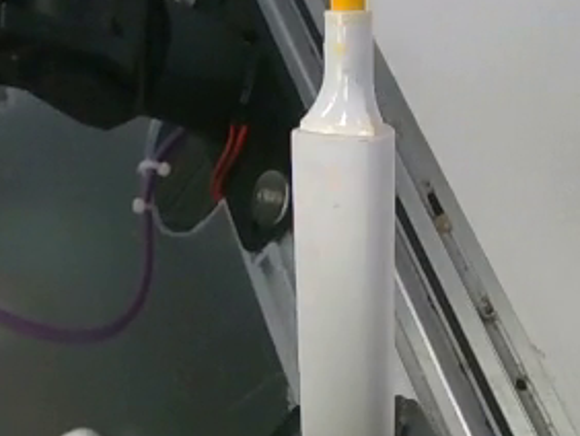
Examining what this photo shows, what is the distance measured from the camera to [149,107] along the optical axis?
1.407 feet

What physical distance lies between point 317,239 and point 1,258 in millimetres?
658

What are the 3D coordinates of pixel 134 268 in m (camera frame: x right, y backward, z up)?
(-0.099, -0.536, -0.033)

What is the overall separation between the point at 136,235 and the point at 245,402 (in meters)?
0.160

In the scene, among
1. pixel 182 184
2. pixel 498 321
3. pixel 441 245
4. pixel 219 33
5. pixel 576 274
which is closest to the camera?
pixel 576 274

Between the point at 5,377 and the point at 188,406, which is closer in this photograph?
the point at 188,406

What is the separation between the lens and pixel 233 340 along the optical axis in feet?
1.451

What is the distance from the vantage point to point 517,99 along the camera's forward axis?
1.061 feet

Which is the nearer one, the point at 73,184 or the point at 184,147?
the point at 184,147

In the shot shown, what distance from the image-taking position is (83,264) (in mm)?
592

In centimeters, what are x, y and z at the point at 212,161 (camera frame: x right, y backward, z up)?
(-4.3, -47.6, 3.1)

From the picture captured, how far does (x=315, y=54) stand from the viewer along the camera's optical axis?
0.425m

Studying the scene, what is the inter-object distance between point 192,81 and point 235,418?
177 millimetres

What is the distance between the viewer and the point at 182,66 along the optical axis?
16.78 inches

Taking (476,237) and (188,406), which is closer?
(476,237)

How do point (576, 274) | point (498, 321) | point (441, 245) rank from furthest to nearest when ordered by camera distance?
1. point (441, 245)
2. point (498, 321)
3. point (576, 274)

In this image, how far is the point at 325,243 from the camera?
9.9 centimetres

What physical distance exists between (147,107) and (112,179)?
16.1 centimetres

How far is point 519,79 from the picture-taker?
1.065ft

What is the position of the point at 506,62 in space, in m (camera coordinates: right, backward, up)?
(0.088, -0.331, 0.063)

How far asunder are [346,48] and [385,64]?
290 millimetres

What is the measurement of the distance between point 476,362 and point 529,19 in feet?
0.456

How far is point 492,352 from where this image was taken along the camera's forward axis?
310 mm
